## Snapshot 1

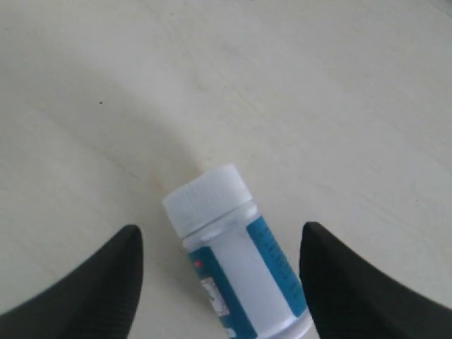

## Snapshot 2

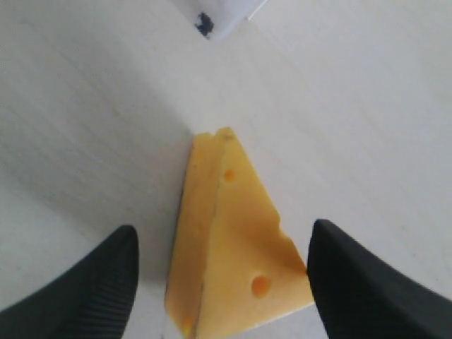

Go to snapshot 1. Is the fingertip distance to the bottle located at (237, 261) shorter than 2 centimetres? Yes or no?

Yes

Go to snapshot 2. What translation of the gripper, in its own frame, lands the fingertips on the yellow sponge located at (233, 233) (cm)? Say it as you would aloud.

Right: zero centimetres, up: one centimetre and back: one centimetre

